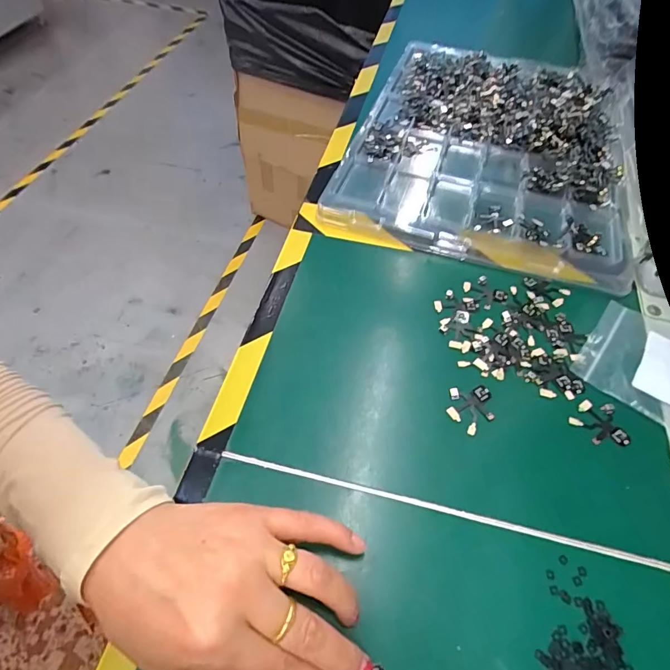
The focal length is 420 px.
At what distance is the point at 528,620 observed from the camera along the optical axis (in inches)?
8.81

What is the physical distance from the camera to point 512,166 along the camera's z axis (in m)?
0.438

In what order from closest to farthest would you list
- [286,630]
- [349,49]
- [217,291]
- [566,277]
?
[286,630] < [566,277] < [349,49] < [217,291]

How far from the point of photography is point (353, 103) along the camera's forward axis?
1.756 feet

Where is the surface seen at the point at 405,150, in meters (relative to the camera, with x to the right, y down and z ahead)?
(0.076, -0.199, 0.455)

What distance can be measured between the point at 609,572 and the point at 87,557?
273 mm

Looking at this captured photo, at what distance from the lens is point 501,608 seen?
0.226 m

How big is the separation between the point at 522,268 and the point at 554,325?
60 mm

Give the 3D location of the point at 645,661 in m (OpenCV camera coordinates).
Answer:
(0.157, 0.166, 0.214)

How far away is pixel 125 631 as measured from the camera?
0.607ft

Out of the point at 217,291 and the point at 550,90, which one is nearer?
the point at 550,90

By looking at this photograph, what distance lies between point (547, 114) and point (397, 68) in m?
0.212

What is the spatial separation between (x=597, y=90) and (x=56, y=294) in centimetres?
153.2

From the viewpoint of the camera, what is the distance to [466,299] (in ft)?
1.133

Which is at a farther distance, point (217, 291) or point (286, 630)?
point (217, 291)

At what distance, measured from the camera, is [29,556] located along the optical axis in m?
0.345

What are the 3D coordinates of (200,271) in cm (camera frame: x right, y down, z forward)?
(-47.7, -22.5, 150.5)

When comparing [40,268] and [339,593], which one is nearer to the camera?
[339,593]

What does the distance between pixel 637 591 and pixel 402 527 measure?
13.0 cm

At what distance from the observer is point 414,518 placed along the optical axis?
9.86 inches

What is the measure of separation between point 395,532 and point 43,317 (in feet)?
4.674

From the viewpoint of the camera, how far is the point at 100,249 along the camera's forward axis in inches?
58.73

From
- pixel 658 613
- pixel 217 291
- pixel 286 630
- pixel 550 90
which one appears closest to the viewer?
pixel 286 630
